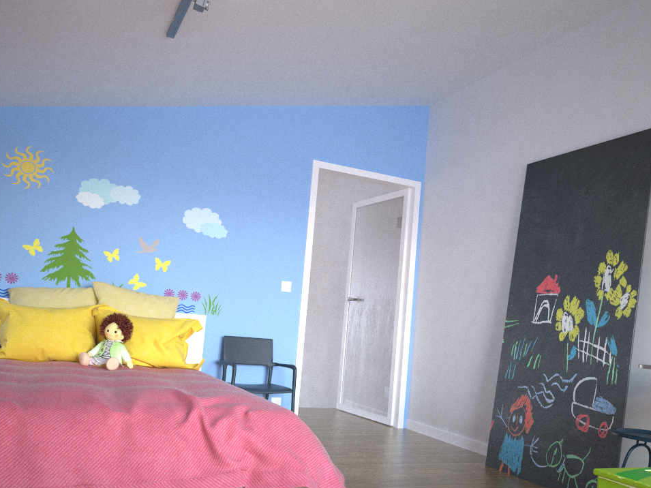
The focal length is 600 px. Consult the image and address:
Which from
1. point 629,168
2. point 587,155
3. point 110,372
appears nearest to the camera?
point 110,372

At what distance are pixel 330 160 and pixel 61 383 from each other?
305 centimetres

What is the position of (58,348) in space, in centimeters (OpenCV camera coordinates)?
(-150, 59, 334)

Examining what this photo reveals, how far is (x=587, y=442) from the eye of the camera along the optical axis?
3176 millimetres

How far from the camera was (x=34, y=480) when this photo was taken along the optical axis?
1933 millimetres

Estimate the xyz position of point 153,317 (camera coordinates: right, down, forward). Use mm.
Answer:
(-1073, 462, 3734)

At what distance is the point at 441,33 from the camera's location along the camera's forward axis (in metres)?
3.73

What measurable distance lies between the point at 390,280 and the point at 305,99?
1742 mm

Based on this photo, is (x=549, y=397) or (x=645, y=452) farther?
(x=549, y=397)

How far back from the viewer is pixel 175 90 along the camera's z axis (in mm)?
4146

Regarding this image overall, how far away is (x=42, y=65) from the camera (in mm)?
3418

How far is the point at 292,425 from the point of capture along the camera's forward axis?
2.42 meters

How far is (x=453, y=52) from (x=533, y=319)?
183 cm

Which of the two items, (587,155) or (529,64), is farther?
(529,64)

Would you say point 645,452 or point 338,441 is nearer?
point 645,452

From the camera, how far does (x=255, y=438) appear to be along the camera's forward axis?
2261mm

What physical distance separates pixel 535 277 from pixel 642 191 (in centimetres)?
82

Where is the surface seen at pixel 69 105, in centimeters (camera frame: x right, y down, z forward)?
(-174, -94, 415)

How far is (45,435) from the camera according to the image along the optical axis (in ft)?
6.58

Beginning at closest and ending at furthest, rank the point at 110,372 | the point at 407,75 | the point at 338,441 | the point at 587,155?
the point at 110,372
the point at 587,155
the point at 338,441
the point at 407,75

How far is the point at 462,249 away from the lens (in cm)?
472

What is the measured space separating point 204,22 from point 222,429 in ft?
6.72

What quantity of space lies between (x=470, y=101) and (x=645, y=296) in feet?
7.44
